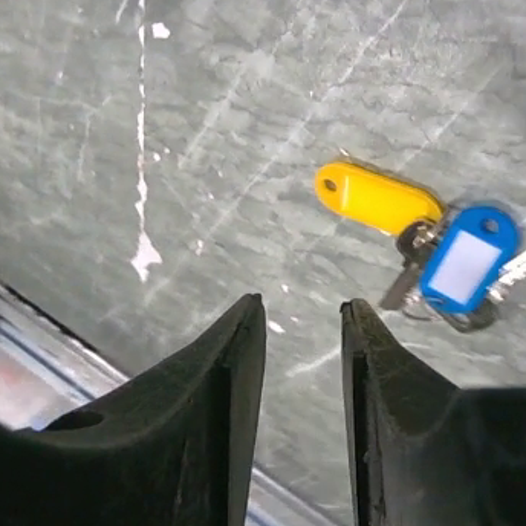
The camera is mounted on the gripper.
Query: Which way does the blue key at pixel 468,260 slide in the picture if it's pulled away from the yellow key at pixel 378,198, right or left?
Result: right
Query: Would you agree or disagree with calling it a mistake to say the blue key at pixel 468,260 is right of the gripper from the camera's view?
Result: disagree
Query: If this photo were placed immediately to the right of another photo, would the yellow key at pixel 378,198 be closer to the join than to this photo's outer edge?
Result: no
